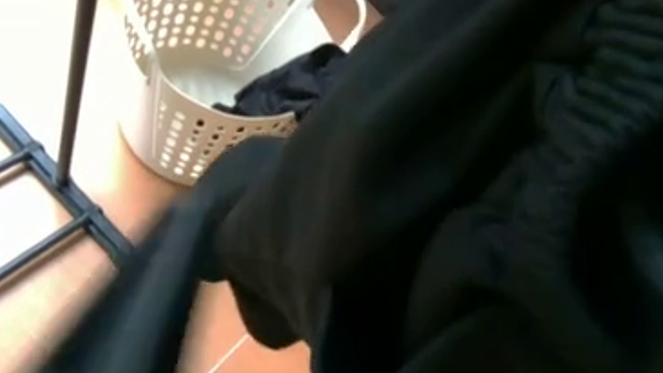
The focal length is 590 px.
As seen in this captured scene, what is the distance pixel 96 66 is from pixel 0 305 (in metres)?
0.539

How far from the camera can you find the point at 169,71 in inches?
51.76

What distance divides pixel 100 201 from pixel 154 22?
365mm

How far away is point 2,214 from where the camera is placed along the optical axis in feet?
3.429

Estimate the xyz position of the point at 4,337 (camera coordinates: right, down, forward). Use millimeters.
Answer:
(-524, 244, 955)

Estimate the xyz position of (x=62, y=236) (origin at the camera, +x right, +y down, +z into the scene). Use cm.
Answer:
(-47.2, 8.9, 105.5)

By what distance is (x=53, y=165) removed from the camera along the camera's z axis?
108.7 cm

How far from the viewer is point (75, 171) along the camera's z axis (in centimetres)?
114.2

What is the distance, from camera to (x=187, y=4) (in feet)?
3.941

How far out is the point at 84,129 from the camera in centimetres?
119.1

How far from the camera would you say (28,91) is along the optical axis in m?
1.181

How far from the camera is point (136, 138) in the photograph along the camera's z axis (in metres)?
1.130

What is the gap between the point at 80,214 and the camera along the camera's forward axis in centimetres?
108.3

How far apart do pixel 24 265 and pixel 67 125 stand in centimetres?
27.0

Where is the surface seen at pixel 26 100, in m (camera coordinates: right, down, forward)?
(-0.583, -0.163, 1.168)
